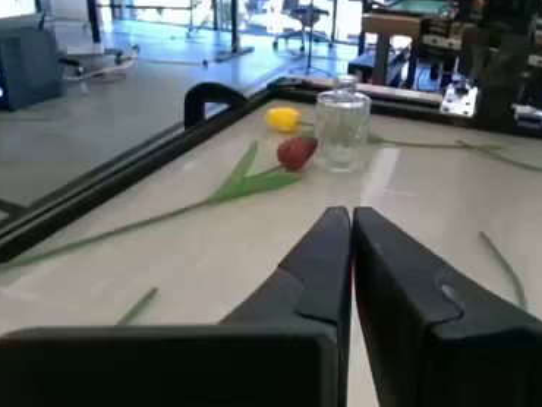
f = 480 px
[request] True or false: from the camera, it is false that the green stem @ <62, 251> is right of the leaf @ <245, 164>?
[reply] true
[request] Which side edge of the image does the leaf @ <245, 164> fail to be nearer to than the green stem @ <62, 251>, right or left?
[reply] left
